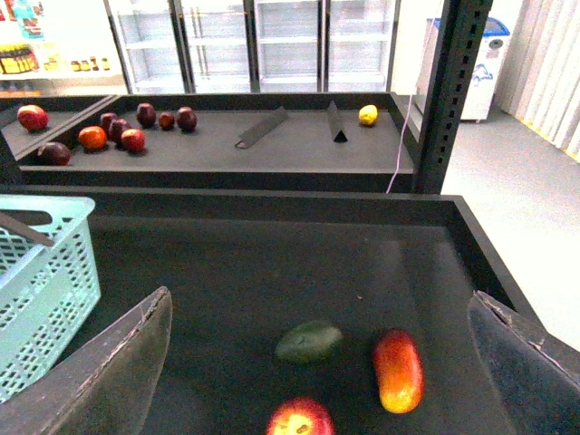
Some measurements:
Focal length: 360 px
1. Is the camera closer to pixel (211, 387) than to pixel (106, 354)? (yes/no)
No.
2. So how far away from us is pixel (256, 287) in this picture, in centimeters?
65.2
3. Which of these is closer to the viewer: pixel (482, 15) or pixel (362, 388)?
pixel (362, 388)
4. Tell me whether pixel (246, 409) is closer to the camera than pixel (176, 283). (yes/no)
Yes.
